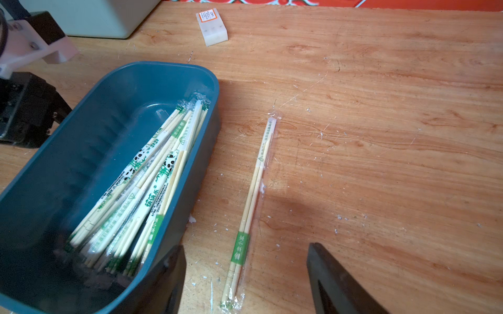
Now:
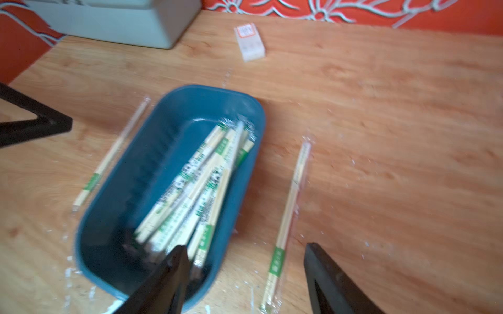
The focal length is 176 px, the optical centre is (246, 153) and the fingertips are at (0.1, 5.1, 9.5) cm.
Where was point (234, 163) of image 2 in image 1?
[189, 143]
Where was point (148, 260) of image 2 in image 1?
[84, 265]
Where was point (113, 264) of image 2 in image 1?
[37, 277]
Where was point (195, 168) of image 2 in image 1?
[146, 154]
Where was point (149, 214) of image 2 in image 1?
[90, 211]
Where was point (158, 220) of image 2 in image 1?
[99, 216]
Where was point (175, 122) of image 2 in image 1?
[126, 108]
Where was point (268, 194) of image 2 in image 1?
[231, 175]
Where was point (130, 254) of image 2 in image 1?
[60, 260]
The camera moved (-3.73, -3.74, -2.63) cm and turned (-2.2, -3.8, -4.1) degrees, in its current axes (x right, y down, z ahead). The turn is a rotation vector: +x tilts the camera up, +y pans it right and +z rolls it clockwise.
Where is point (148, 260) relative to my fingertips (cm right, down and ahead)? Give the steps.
In image 1: (84, 265)
Lens distortion: small
Without the rotation = (84, 265) rotated by (2.2, 3.8, 4.1) degrees = (101, 239)
Disparity in x = 101 - 148 = -47 px
Pixels from centre = 101 - 246 = -145 px
Depth = (focal length × move right - pixels from centre × move ahead) / disparity = (176 × (-3.73) - (-145) × (-2.63)) / (-47) = (-656.48 - 381.35) / (-47) = -1037.83 / (-47) = 22.1 cm
Right of the camera ≈ -12.3 cm
Down from the camera ≈ 12.5 cm
Offset = (right, down, depth) - fingertips = (-12.3, 12.5, 22.1) - (0.1, 5.1, 9.5) = (-12.4, 7.4, 12.6) cm
Between the fingers? no
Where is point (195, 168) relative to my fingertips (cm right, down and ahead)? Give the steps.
In image 1: (146, 154)
Lens distortion: small
Without the rotation = (146, 154) rotated by (2.2, 3.8, 4.1) degrees = (161, 141)
Disparity in x = 161 - 195 = -34 px
Pixels from centre = 161 - 246 = -85 px
Depth = (focal length × move right - pixels from centre × move ahead) / disparity = (176 × (-3.73) - (-85) × (-2.63)) / (-34) = (-656.48 - 223.55) / (-34) = -880.03 / (-34) = 25.9 cm
Right of the camera ≈ -7.6 cm
Down from the camera ≈ 2.0 cm
Offset = (right, down, depth) - fingertips = (-7.6, 2.0, 25.9) - (0.1, 5.1, 9.5) = (-7.7, -3.1, 16.4) cm
Between the fingers? no
